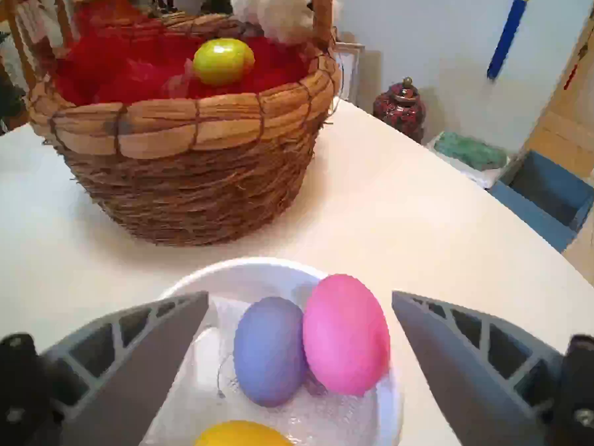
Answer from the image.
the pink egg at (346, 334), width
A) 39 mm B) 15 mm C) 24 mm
A
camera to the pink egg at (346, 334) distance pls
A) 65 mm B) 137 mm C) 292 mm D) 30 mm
B
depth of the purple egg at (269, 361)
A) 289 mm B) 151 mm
B
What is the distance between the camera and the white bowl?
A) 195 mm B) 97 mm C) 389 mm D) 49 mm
A
